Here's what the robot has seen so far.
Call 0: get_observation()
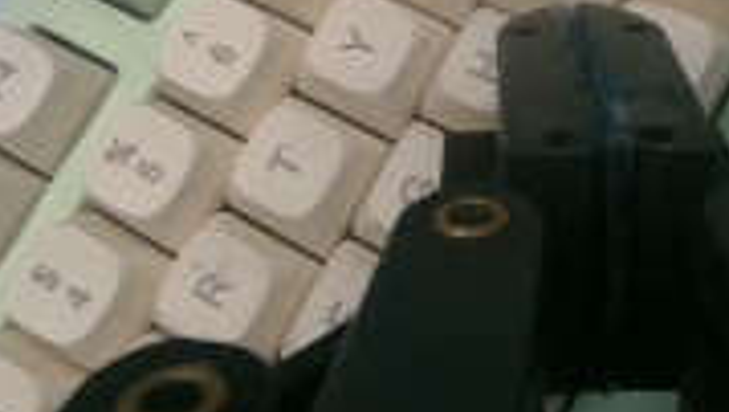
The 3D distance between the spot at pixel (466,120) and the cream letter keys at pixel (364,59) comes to 1.9 centimeters.
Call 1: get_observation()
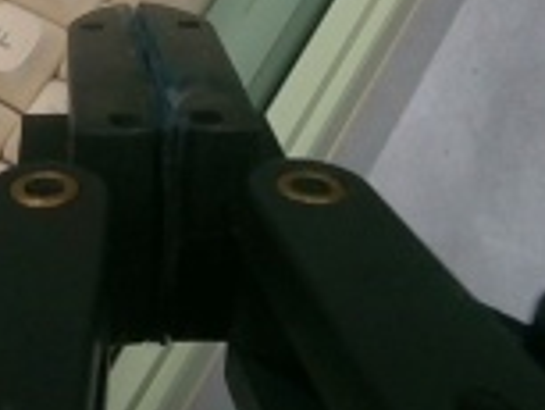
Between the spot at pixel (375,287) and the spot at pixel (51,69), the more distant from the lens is the spot at pixel (51,69).
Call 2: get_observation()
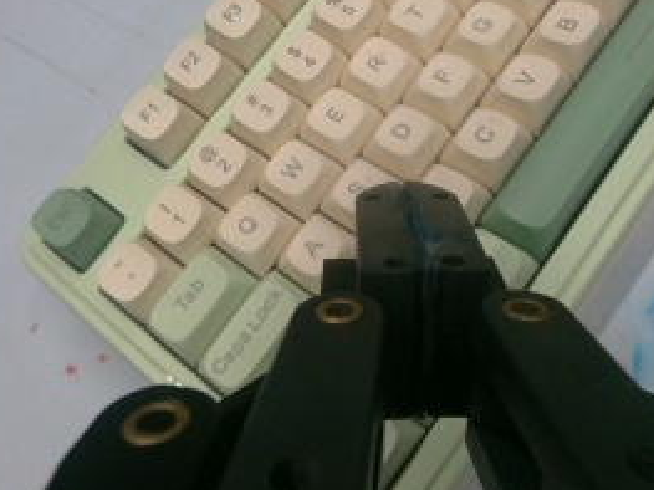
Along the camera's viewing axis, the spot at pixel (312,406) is 6.2 centimeters out.
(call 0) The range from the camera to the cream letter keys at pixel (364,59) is 14.2 centimeters.
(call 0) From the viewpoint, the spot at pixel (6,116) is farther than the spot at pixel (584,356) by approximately 6.3 centimeters.
